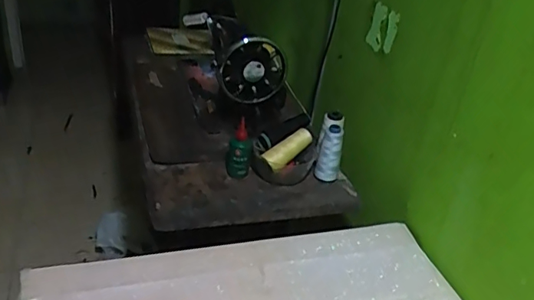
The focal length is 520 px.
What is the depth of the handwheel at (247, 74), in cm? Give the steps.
Opposite edges: (218, 70), (286, 70)
Physical size ≈ 13.4 cm
Size in pixels = 286 - 218 = 68 px
Depth = focal length × physical size / size in pixels = 520 × 13.4 / 68 = 102.5 cm
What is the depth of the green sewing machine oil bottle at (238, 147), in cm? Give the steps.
Opposite edges: (243, 116), (234, 178)
Physical size ≈ 11.7 cm
Size in pixels = √((243 - 234)² + (178 - 116)²) = 63 px
Depth = focal length × physical size / size in pixels = 520 × 11.7 / 63 = 96.6 cm
